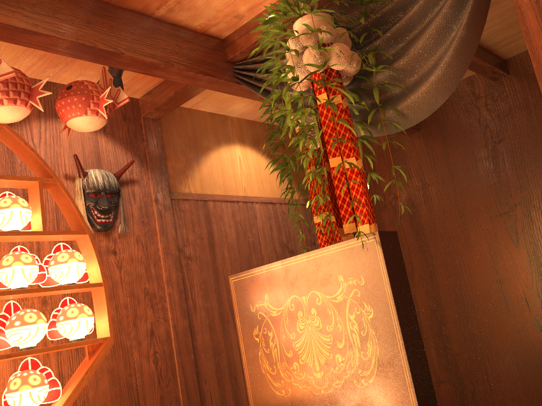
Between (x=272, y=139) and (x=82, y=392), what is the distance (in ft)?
5.53

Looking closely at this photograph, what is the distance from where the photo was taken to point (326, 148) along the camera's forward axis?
7.90 ft

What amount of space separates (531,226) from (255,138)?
2099 millimetres

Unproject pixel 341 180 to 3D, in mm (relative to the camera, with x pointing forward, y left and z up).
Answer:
(2275, -287, 91)

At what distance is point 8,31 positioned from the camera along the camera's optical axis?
2.27m

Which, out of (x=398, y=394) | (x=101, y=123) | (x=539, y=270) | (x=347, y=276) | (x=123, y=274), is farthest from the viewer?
(x=539, y=270)

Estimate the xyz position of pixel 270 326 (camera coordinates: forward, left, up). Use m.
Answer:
(2.40, 0.00, -0.52)

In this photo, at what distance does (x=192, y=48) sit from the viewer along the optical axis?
2890 mm

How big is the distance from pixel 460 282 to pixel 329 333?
2.32 m

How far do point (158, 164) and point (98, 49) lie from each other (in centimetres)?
115

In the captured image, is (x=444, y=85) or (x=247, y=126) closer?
(x=444, y=85)

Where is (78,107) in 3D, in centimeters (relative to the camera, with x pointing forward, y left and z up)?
(226, 74, 37)

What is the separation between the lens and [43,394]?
2.13 metres

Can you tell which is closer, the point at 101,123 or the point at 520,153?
the point at 101,123

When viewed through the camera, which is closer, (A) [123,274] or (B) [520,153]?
(A) [123,274]

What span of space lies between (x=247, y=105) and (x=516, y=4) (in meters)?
2.32

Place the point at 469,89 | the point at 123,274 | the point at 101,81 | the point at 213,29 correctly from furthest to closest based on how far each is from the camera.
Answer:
the point at 469,89
the point at 123,274
the point at 213,29
the point at 101,81

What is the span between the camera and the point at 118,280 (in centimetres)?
317

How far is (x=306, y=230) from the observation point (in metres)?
4.38

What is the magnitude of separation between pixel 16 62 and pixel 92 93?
0.96m

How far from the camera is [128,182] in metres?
3.39

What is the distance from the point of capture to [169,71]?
9.16 ft

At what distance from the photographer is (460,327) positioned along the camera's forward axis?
164 inches
